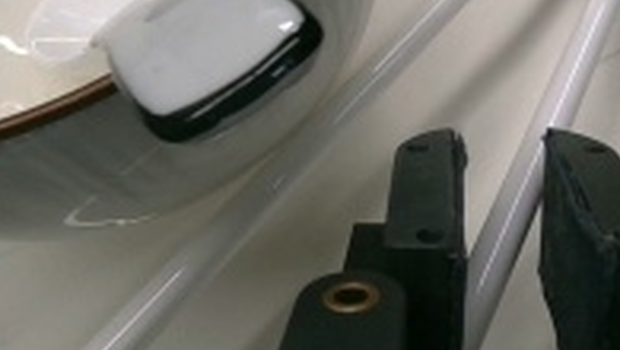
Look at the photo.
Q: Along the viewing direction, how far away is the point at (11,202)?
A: Judging by eye, the point at (11,202) is 10.0 cm from the camera.
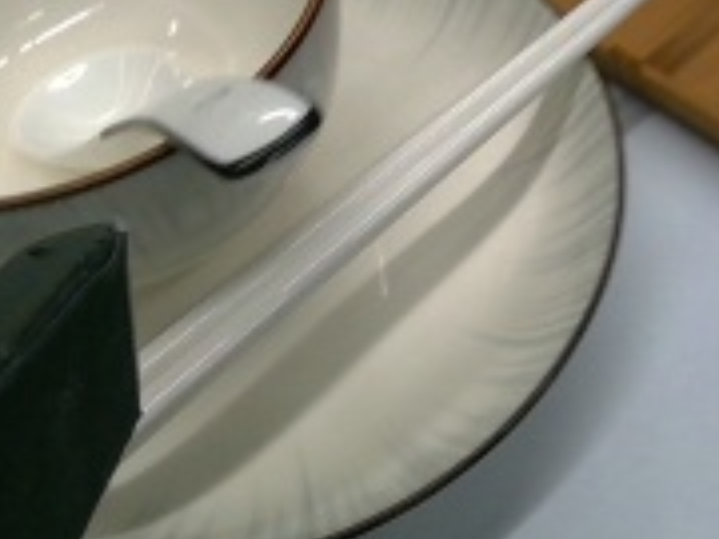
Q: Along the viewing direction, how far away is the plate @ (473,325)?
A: Judging by eye, the plate @ (473,325) is 19.0 cm from the camera.
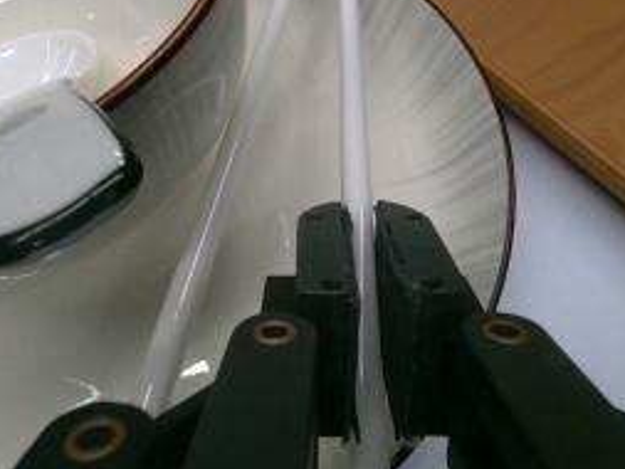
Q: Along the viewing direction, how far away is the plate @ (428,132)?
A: Judging by eye, the plate @ (428,132) is 14.1 cm from the camera.
